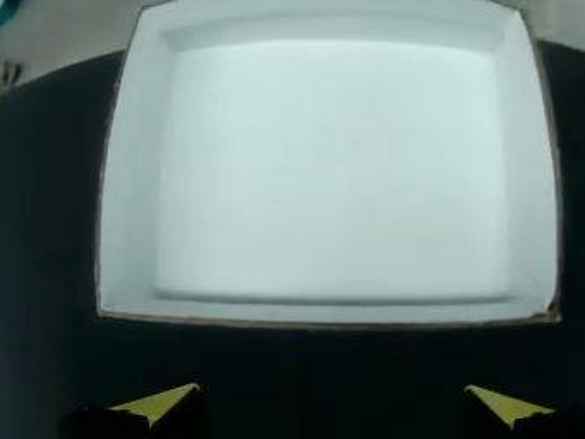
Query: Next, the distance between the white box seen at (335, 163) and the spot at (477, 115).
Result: About 16.6 cm.
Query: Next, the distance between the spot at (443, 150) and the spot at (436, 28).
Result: About 13.9 cm.
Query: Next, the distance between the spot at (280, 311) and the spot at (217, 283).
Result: About 8.5 cm.
